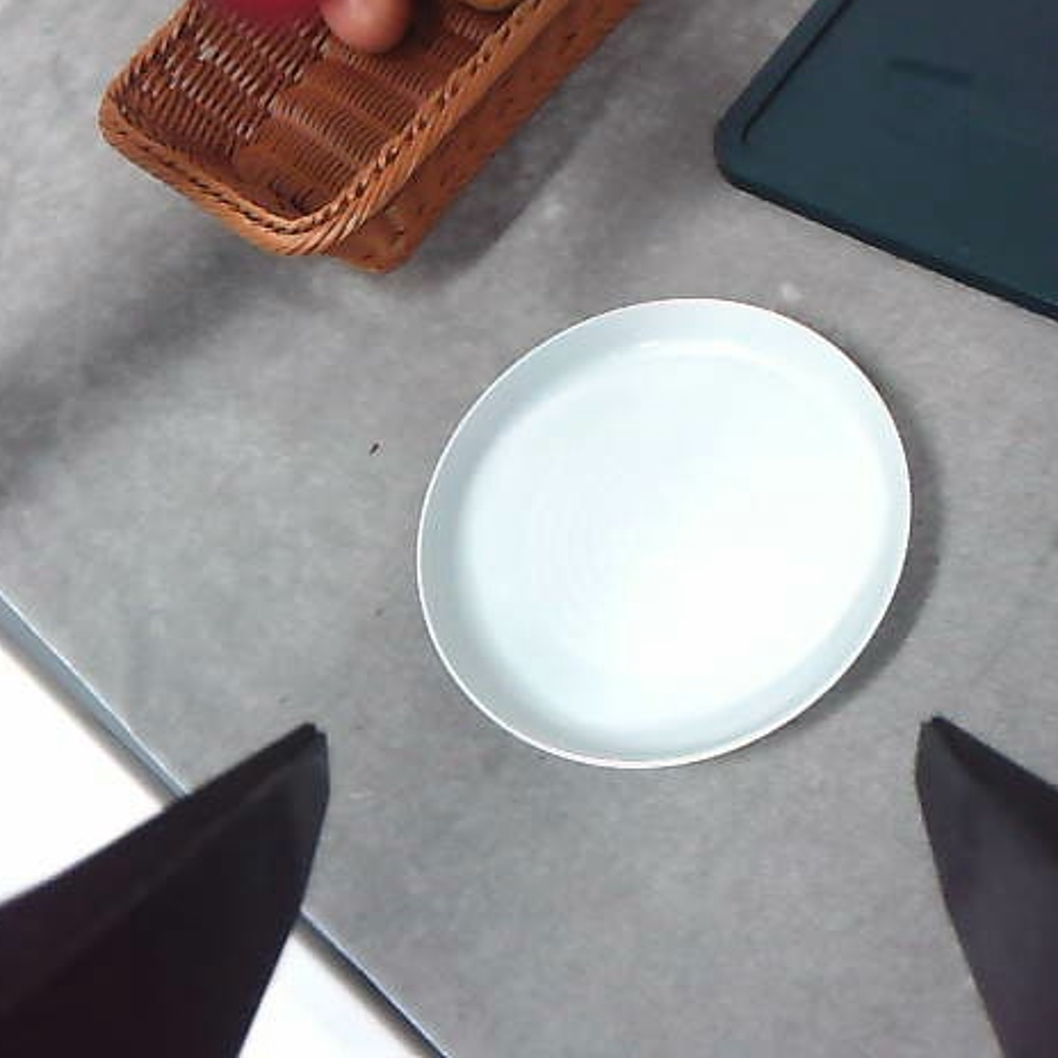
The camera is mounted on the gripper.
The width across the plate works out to 7 inches.
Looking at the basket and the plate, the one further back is the basket.
